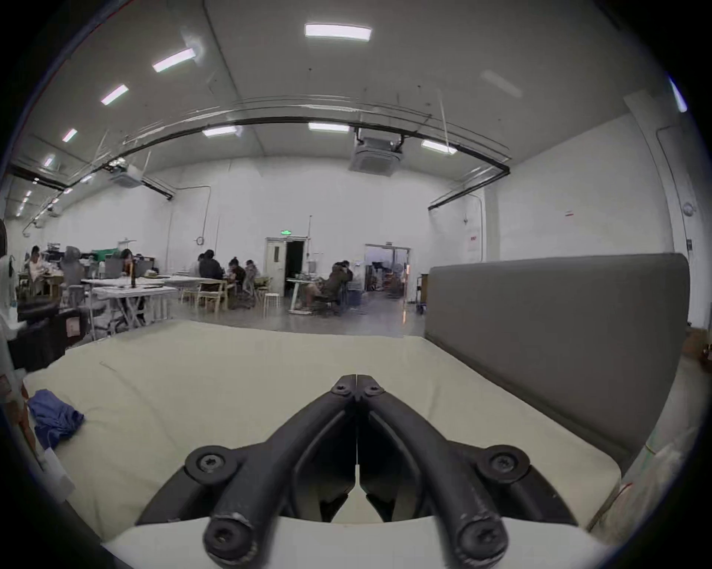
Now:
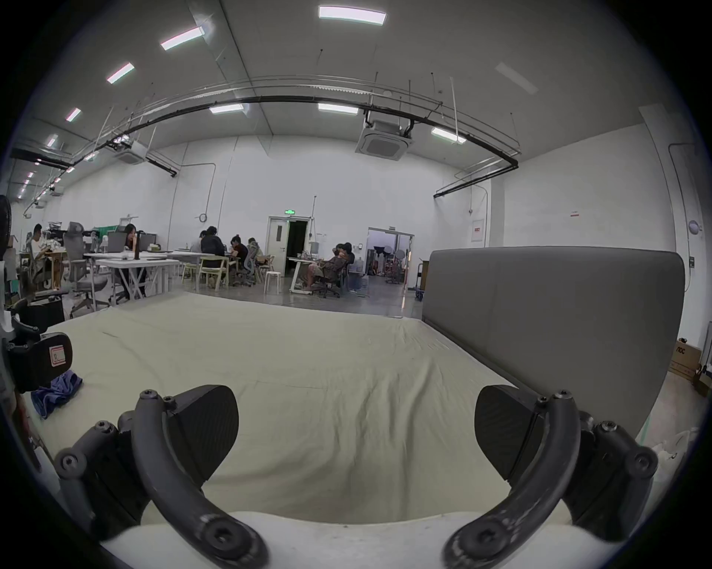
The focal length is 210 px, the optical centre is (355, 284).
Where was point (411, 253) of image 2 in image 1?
[409, 266]
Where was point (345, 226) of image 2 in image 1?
[342, 243]
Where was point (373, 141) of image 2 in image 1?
[365, 158]
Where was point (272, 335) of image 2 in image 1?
[274, 365]
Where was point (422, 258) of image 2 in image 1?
[420, 271]
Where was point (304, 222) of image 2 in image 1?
[301, 242]
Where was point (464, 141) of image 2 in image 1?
[455, 152]
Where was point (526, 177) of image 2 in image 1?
[519, 182]
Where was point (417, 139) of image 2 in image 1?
[408, 153]
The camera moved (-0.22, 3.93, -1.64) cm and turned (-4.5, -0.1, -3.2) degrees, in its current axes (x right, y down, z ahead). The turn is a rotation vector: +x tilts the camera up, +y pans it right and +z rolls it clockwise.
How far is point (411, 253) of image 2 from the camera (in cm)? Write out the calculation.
Same point in image 1: (409, 266)
Lens distortion: small
With the camera's turn undone = (409, 266) rotated by (4.5, 0.1, 3.2) degrees = (411, 252)
Disparity in y = 252 − 253 = -1 px, too small to triangulate
Depth by eye ≈ 759.2 cm
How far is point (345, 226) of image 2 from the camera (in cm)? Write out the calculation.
Same point in image 1: (342, 243)
Lens distortion: small
With the camera's turn undone = (342, 243) rotated by (4.5, 0.1, 3.2) degrees = (345, 225)
Disparity in y = 225 − 226 = -1 px, too small to triangulate
Depth by eye ≈ 712.3 cm
